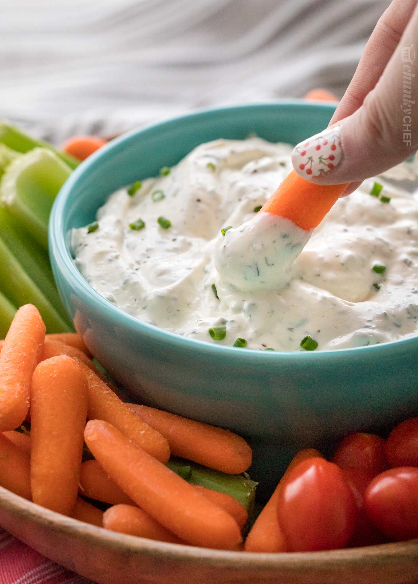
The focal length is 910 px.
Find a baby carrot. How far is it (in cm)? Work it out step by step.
Location: (57, 433)
Endpoints: (53, 510), (61, 355)
Size in the image = √((61 - 53)² + (510 - 355)²) = 155 px
True size ≈ 5.2 cm
Depth = focal length · true size / size in the image = 910 · 5.2 / 155 = 30.5 cm
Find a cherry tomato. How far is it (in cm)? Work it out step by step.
Location: (316, 507)
Endpoints: (314, 458), (317, 550)
Size in the image = √((317 - 314)² + (550 - 458)²) = 92 px
True size ≈ 2.8 cm
Depth = focal length · true size / size in the image = 910 · 2.8 / 92 = 27.7 cm
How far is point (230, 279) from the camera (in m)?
0.334
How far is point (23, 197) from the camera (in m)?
0.405
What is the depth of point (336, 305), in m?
0.326
